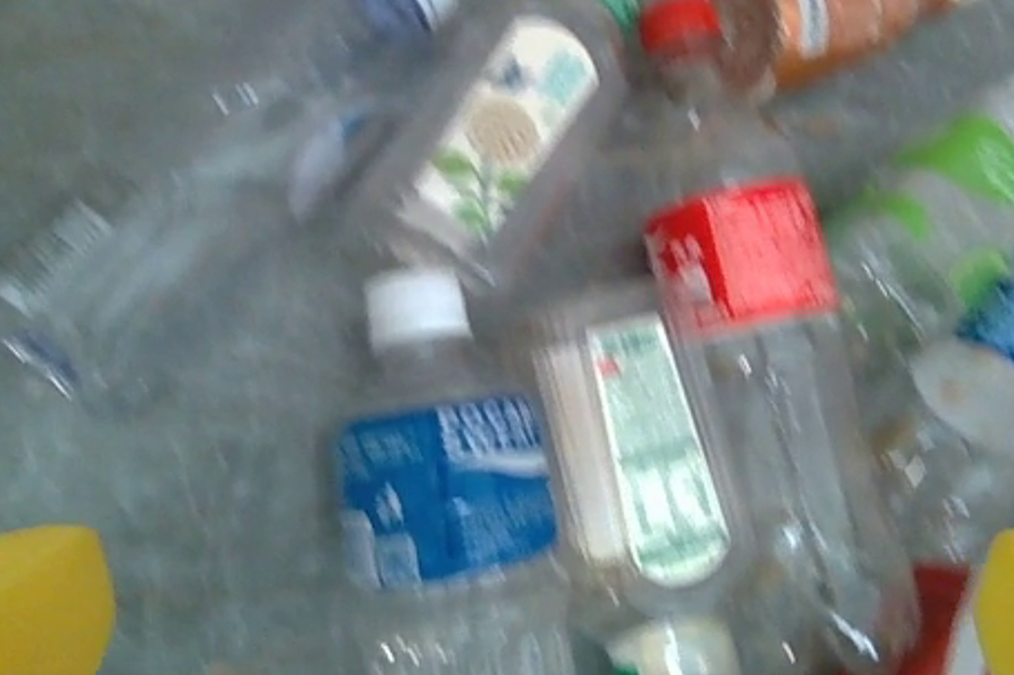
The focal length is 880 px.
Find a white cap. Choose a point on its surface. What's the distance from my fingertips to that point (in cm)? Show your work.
Where the fingertips would meet: at (541, 569), depth: about 9.4 cm
White cap: at (415, 304), depth: about 26.5 cm
Ahead = object depth - fingertip depth = 26.5 - 9.4 = 17.1 cm
Right of the fingertips: about -3.6 cm
Down from the fingertips: about -1.7 cm
Distance = sqrt(ahead^2 + right^2 + down^2) = sqrt(17.1^2 + (-3.6)^2 + (-1.7)^2) = 17.6 cm
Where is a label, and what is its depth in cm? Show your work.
Location: (444, 493)
Opposite edges: (342, 510), (546, 476)
Size in the image = sqrt((546 - 342)^2 + (510 - 476)^2) = 207 px
Physical size: about 5.8 cm
Depth = focal length * physical size / size in the image = 880 * 5.8 / 207 = 24.7 cm
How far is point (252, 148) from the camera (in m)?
0.266
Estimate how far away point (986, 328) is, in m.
0.330
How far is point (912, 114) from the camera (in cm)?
40.9
